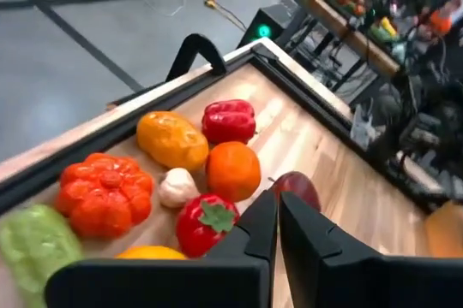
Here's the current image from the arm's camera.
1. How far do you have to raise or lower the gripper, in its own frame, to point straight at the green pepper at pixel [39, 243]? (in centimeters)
Down: 7.3 centimeters
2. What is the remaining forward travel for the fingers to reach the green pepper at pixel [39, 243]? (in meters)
0.070 meters
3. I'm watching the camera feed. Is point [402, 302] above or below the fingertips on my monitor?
Below
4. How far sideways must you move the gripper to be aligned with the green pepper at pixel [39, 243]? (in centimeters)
Left: 16.8 centimeters
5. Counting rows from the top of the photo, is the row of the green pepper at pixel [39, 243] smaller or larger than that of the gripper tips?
Larger
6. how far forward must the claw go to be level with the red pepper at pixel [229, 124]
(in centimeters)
28.0 centimeters
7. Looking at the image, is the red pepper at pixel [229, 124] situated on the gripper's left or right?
Left
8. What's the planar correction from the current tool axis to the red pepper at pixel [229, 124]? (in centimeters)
Left: 4.6 centimeters, then down: 3.4 centimeters
